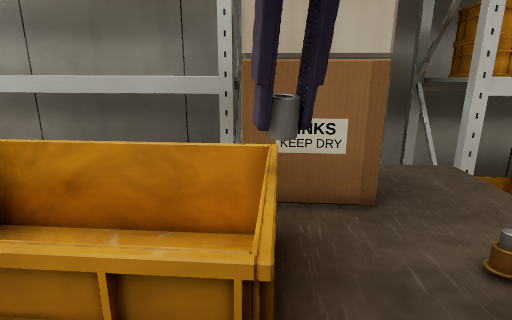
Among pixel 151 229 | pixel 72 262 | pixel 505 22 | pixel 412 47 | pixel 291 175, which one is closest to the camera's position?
pixel 72 262

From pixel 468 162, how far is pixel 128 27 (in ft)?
7.445

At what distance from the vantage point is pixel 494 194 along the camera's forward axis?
2.154 feet

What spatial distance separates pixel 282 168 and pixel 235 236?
7.00 inches

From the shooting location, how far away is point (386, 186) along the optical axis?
2.309 feet

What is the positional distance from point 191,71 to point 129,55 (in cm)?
47.9

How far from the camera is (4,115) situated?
2.487 m

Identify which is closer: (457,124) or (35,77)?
(35,77)

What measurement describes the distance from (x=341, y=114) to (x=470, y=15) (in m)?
1.177

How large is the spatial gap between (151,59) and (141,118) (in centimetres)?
45.5

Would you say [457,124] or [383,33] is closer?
[383,33]

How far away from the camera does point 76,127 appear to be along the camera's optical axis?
246.7cm

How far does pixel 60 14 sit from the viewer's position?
2257mm

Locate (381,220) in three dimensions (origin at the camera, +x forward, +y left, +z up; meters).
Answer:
(0.533, -0.217, -0.105)

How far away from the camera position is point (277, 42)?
0.253m

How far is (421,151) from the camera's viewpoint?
2.308 metres

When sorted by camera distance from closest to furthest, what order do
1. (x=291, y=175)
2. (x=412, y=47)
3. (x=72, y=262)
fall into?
1. (x=72, y=262)
2. (x=291, y=175)
3. (x=412, y=47)

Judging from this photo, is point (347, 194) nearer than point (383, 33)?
Yes

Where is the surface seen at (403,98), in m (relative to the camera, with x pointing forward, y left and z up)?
(2.223, -1.067, 0.445)

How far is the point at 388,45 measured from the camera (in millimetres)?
1135

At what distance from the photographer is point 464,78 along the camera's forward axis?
1.303m

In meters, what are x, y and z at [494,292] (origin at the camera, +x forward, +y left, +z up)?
(0.352, -0.273, -0.152)

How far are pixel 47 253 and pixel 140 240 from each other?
30.2 centimetres
